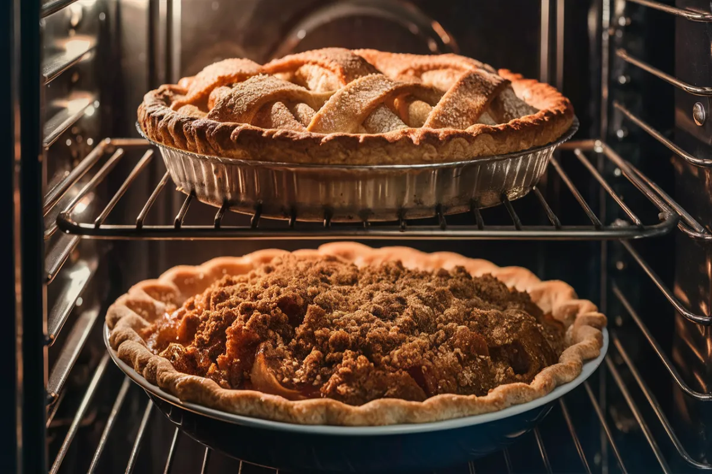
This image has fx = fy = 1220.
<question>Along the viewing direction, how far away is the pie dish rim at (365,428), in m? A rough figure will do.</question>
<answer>around 0.62 metres</answer>
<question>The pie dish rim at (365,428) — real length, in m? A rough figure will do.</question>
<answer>around 0.24 metres</answer>
